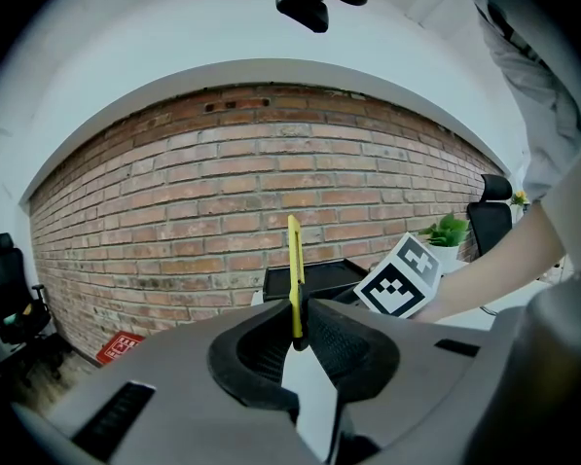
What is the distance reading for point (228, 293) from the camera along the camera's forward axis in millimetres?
443

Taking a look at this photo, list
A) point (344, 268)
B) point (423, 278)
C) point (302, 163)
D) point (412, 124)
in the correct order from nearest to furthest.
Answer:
point (423, 278)
point (344, 268)
point (302, 163)
point (412, 124)

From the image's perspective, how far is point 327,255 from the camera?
1.545ft

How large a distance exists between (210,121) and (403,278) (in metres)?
0.631

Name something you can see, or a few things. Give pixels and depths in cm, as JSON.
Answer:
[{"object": "yellow strip", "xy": [294, 265], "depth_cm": 11.2}]

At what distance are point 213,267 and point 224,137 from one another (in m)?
0.414

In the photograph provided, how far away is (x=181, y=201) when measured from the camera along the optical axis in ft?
1.329

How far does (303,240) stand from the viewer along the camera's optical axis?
45.6 centimetres

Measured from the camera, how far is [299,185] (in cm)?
44.2

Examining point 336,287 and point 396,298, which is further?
point 336,287

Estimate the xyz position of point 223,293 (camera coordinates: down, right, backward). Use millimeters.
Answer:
(199, -219, -441)

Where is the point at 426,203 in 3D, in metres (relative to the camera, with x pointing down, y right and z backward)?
(-0.131, 0.626, -0.519)

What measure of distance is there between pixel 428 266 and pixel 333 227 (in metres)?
0.348

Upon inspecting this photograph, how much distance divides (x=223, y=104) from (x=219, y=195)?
1.081 feet

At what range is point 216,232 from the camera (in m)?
0.424

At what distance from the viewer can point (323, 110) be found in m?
0.431

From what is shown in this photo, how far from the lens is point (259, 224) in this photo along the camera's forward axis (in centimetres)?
43.7

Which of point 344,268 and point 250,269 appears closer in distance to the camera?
point 344,268
